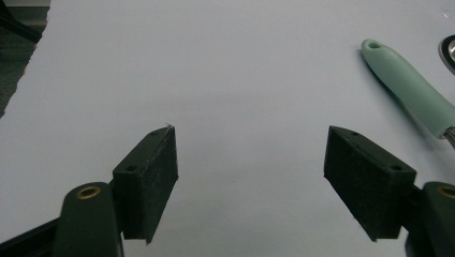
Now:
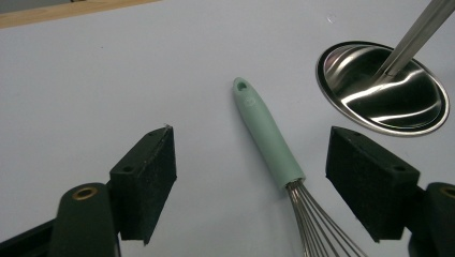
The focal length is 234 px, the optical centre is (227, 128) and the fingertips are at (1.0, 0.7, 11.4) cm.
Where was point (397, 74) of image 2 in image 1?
out of view
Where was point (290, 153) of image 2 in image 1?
[445, 102]
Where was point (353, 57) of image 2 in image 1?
out of view
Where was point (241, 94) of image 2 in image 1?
[377, 51]
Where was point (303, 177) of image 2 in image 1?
out of view
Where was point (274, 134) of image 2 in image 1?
[422, 83]
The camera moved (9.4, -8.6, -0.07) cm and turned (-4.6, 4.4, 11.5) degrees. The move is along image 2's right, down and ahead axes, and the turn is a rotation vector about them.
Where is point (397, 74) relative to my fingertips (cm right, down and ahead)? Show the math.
In image 1: out of view, so can't triangulate
Depth: about 25.6 cm
Right of the camera: about 18.8 cm
Down from the camera: about -6.0 cm
From the fingertips = (right, down, depth) - fingertips = (18.8, -6.0, 25.6) - (1.0, 0.7, 11.4) = (17.8, -6.7, 14.2) cm
Between the fingers? no
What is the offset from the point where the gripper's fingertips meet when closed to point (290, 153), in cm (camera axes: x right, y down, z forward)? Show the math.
In image 1: (445, 102)
Lens distortion: small
Corrected for the turn = (445, 102) rotated by (4.6, -4.4, -11.5) degrees = (407, 46)
Parallax in x = 407 - 290 = 117 px
Pixels from centre = 407 - 227 = 180 px
Depth = (focal length * move right - pixels from centre * move ahead) / parallax = (234 * 9.4 - 180 * (-0.07)) / 117 = (2199.6 - (-12.6)) / 117 = 2212.2 / 117 = 18.9 cm
Right of the camera = (x - centre x) * depth / focal length = (290 - 227) * 18.9 / 234 = 5.1 cm
Down from the camera = (y - centre y) * depth / focal length = (153 - 128) * 18.9 / 234 = 2.0 cm
From the fingertips = (right, down, depth) - fingertips = (5.1, 2.0, 18.9) - (1.0, 0.7, 11.4) = (4.1, 1.3, 7.5) cm
Between the fingers? no
